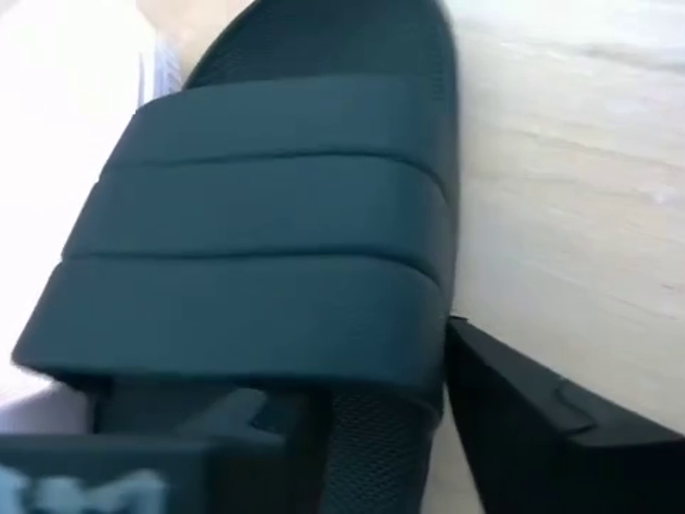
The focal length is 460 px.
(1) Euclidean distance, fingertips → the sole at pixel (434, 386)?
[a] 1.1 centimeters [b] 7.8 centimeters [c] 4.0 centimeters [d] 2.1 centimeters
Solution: d
